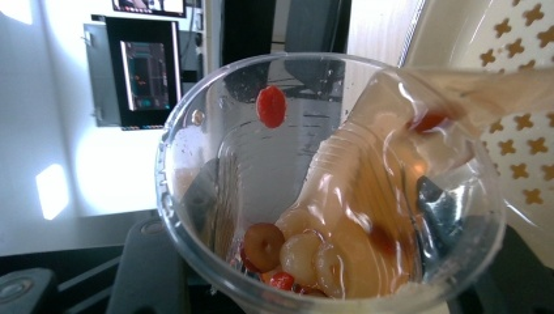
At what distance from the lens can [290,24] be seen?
1.16 metres

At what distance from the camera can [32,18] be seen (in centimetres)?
264.2

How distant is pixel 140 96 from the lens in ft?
5.52

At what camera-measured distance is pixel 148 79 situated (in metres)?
1.66

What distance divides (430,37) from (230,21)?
719 mm

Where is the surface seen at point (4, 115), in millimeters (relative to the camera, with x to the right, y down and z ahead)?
(-2514, -382, 2599)

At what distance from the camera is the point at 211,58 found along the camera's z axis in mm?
1358

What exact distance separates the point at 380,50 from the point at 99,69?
137.32 inches

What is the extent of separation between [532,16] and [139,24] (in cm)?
179.0

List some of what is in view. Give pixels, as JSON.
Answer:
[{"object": "clear cup", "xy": [327, 190]}]

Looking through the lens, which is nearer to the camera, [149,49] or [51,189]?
[149,49]

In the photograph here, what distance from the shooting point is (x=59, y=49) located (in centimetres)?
283.0

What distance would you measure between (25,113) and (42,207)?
1.05 meters

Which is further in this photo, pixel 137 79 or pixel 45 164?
pixel 45 164

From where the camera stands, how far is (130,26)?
1.53 m

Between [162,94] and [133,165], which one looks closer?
[162,94]

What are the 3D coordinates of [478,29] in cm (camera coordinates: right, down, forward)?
(9.5, -6.0, 13.3)

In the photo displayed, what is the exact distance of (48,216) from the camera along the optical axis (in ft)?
10.44
